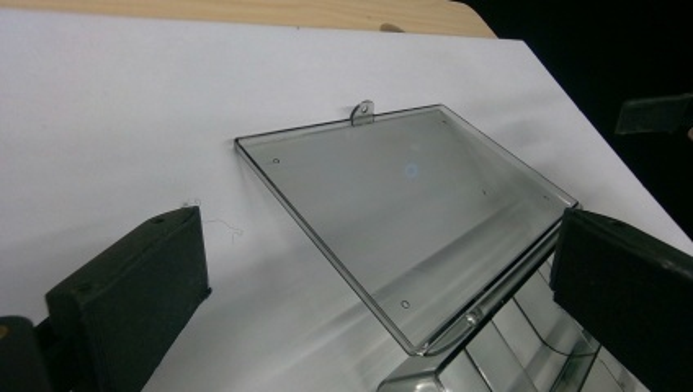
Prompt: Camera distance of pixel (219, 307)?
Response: It's 0.132 m away.

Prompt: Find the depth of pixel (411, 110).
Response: I'd estimate 0.264 m.

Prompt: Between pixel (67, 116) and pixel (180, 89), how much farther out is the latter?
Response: Around 0.033 m, I think.

